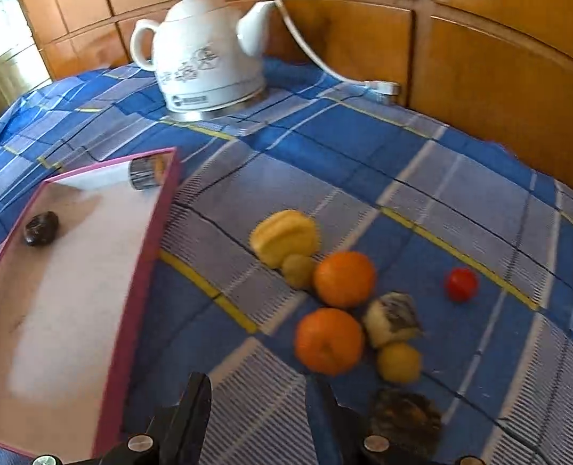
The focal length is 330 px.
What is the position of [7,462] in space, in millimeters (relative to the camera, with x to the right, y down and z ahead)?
(-217, 166, 134)

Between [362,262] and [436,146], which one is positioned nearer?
[362,262]

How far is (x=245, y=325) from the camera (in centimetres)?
21.3

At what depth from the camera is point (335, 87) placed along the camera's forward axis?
0.470 meters

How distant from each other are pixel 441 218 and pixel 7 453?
0.424 meters

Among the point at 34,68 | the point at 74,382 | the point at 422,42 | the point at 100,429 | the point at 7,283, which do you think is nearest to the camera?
the point at 100,429

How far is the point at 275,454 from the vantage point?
155mm

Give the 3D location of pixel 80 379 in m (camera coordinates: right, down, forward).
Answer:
(-0.148, 0.100, 0.183)

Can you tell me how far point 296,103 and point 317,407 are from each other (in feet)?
1.385

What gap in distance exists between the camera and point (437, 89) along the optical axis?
40.0cm

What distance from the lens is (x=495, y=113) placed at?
1.175 feet

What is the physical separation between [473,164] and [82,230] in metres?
0.433

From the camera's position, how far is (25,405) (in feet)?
0.543

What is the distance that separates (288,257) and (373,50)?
370 millimetres

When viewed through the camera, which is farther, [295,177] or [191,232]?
[295,177]

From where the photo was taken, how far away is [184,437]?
71 millimetres

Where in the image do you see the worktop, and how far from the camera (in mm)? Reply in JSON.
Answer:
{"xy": [505, 220], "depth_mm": 275}

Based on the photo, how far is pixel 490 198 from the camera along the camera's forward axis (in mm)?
296
